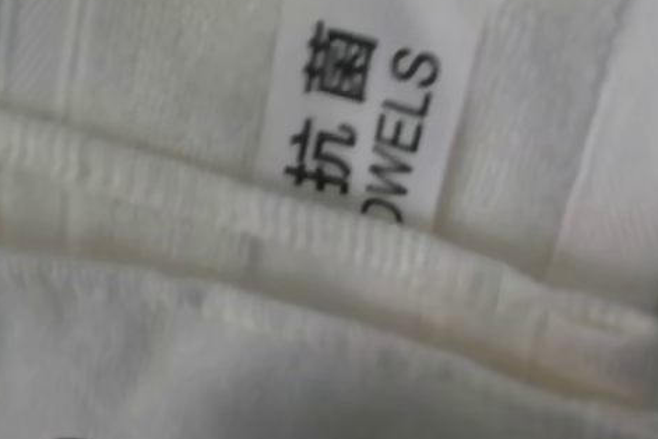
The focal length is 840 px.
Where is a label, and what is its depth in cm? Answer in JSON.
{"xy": [369, 108], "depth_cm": 12.8}
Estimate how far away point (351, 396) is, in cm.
13.6
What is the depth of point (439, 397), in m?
0.132
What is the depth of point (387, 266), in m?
0.132
